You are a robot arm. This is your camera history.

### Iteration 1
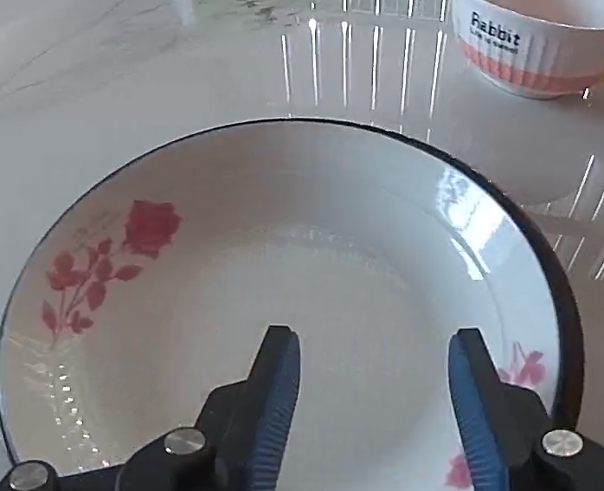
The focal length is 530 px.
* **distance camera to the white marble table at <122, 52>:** 346 millimeters
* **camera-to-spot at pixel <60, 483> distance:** 75 millimeters

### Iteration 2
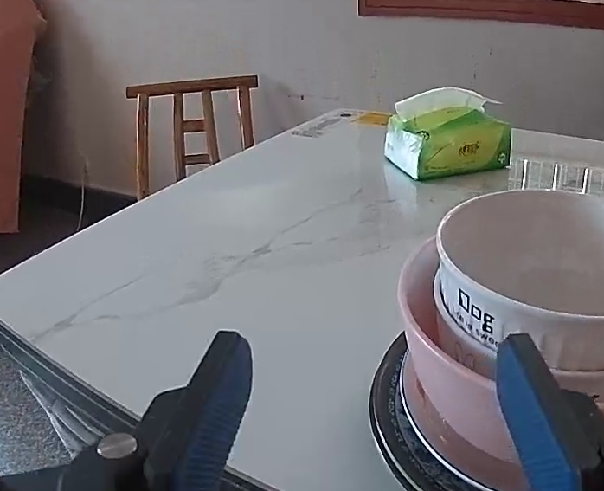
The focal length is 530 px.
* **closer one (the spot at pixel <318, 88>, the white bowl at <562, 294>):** the white bowl at <562, 294>
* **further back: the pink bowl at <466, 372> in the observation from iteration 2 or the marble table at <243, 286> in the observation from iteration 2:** the marble table
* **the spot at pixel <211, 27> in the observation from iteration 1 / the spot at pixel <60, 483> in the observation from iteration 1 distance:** 349 millimeters
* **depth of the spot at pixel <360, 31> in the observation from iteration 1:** 346 millimeters
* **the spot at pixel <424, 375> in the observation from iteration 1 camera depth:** 165 millimeters
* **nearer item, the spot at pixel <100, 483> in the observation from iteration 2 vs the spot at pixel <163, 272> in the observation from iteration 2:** the spot at pixel <100, 483> in the observation from iteration 2
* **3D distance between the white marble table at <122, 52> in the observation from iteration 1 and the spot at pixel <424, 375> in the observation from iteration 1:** 305 millimeters
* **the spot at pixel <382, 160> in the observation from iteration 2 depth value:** 662 millimeters
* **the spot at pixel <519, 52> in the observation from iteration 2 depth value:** 1171 millimeters
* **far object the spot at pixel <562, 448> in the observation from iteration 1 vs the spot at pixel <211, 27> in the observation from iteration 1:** the spot at pixel <211, 27> in the observation from iteration 1
